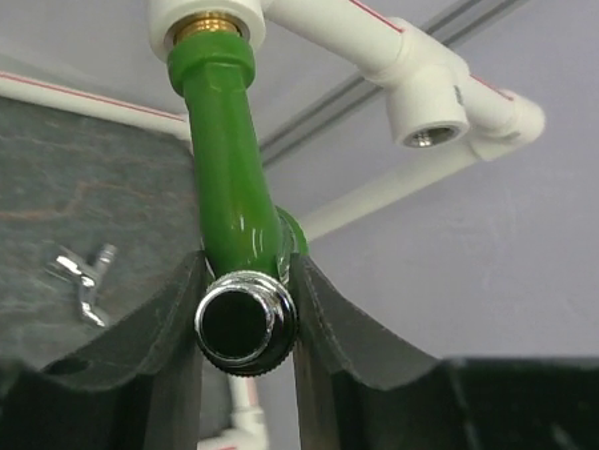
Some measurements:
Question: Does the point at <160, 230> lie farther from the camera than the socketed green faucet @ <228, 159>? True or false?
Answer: true

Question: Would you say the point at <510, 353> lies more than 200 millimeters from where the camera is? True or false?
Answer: true

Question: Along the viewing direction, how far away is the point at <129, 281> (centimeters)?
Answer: approximately 53.8 centimeters

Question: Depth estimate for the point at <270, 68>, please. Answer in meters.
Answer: approximately 0.603 meters

